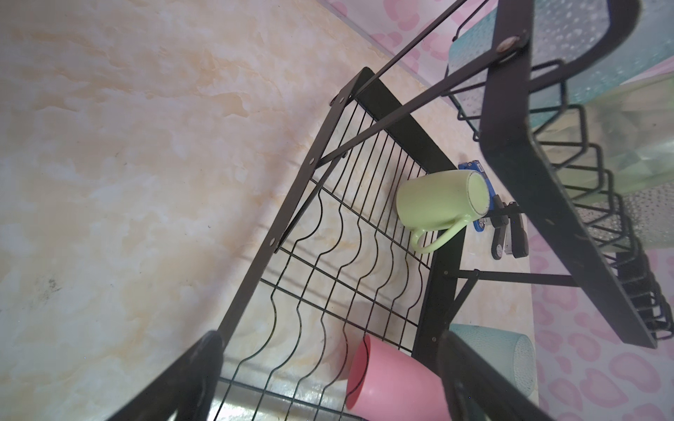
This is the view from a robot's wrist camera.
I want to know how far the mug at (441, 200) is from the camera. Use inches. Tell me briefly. Its depth is about 12.4 in.
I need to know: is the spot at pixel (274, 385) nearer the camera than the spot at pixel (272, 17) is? yes
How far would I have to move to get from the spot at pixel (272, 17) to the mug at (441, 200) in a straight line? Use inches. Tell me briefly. They're about 13.1 in apart.
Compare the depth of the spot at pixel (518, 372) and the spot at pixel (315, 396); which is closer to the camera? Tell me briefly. the spot at pixel (315, 396)
